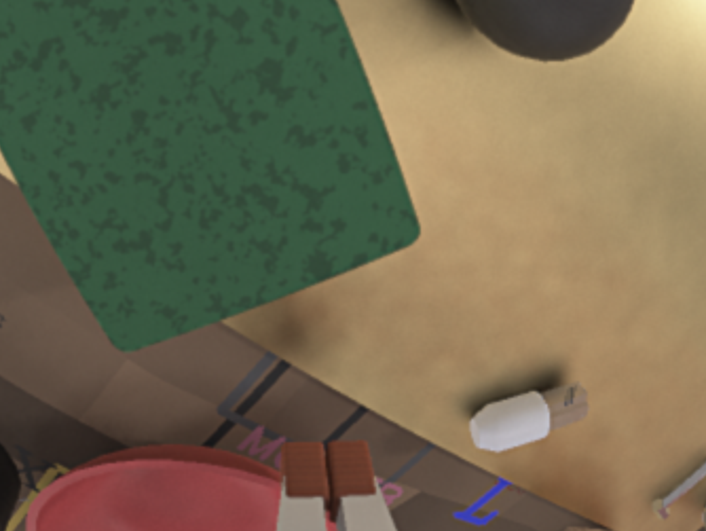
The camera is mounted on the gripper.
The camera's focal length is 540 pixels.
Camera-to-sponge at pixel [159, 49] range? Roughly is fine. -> 72 mm.
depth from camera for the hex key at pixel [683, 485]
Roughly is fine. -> About 221 mm.
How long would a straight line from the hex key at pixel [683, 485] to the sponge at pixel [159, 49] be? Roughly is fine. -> It's about 283 mm.
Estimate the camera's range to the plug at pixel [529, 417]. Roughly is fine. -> Around 156 mm.
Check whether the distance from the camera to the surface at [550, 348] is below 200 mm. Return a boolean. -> true
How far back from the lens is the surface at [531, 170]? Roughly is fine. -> Maybe 134 mm.
